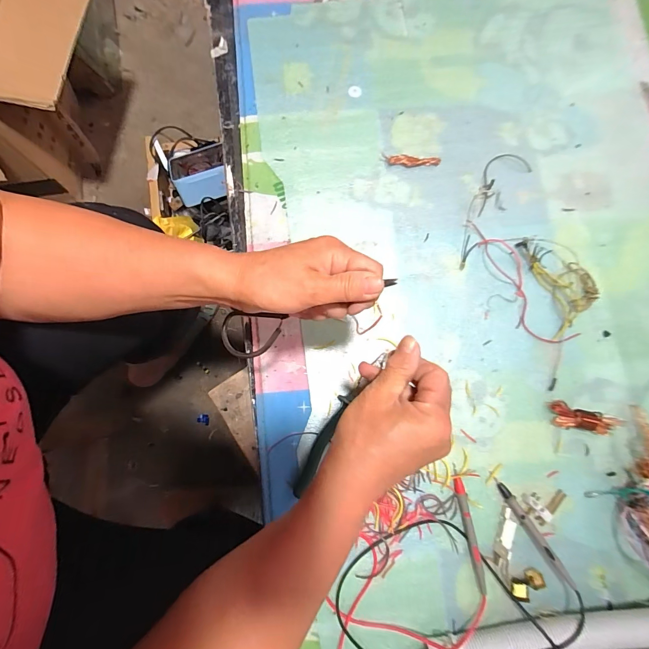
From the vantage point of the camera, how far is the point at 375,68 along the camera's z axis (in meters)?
0.54

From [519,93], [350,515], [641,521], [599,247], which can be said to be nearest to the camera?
[350,515]

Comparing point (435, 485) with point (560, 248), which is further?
point (560, 248)

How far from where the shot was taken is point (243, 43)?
1.795 ft

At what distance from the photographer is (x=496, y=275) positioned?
1.553 ft

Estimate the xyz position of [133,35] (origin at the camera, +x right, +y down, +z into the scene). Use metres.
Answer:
(-0.490, -0.742, 0.886)

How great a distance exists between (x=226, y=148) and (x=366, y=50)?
27.0 cm

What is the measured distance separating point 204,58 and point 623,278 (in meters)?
1.00

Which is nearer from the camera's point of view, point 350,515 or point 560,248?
point 350,515

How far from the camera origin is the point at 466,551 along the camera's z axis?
0.41 metres

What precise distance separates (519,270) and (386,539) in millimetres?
387

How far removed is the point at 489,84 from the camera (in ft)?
1.75

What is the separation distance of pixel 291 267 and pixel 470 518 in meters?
0.38

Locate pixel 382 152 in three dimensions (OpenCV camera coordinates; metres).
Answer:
(0.085, -0.251, 0.505)

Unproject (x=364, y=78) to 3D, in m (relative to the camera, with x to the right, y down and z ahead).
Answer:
(0.061, -0.379, 0.532)

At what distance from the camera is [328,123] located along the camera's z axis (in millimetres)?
517

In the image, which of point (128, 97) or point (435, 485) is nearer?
point (435, 485)

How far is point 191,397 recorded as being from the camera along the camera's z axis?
2.355 ft

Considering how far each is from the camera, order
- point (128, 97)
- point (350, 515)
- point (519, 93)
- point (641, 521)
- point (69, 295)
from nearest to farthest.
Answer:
point (350, 515) → point (69, 295) → point (641, 521) → point (519, 93) → point (128, 97)

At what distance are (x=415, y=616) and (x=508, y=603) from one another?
0.11 metres

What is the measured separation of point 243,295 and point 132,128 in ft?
2.73

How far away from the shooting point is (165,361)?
0.69 metres

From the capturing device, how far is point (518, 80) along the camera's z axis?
536 mm
